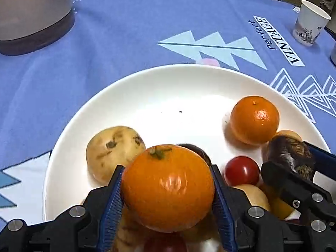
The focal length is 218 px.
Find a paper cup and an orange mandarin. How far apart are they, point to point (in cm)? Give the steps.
Paper cup: at (310, 22), depth ≈ 34.1 cm
Orange mandarin: at (166, 186), depth ≈ 9.1 cm
Difference in the image plane ≈ 36.2 cm
Depth difference = 34.1 - 9.1 = 25.0 cm
Distance = sqrt(difference in the image plane^2 + depth difference^2) = sqrt(36.2^2 + 25.0^2) = 44.0 cm
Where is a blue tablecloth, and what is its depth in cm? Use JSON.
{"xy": [114, 34], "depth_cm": 31.6}
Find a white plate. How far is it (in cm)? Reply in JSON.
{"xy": [166, 87], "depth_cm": 22.2}
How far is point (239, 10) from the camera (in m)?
0.43
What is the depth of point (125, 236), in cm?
11.8
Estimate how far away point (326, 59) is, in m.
0.36
